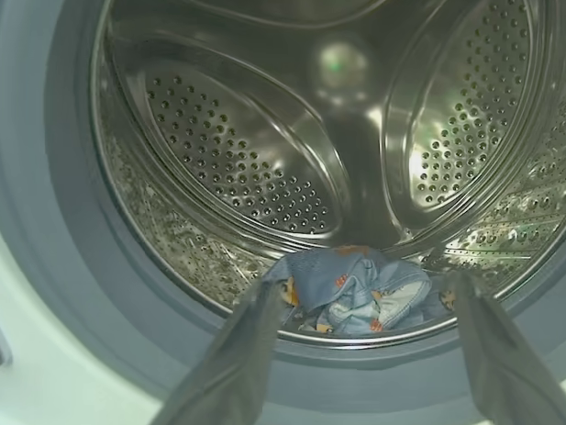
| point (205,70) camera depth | 21.3 in |
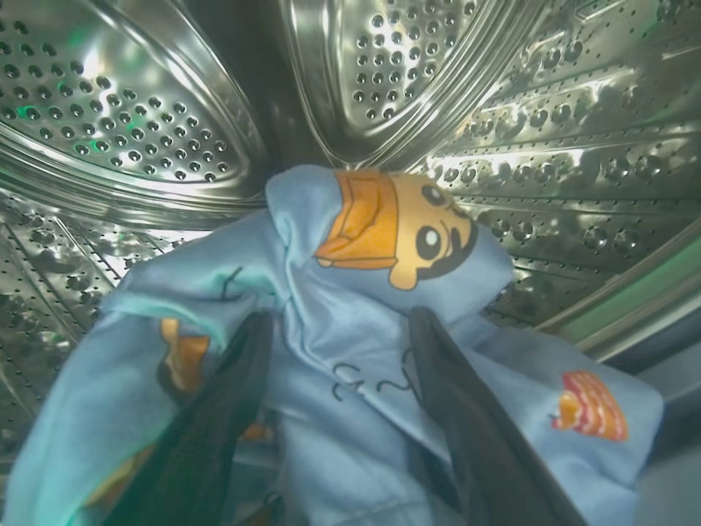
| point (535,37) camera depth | 11.2 in |
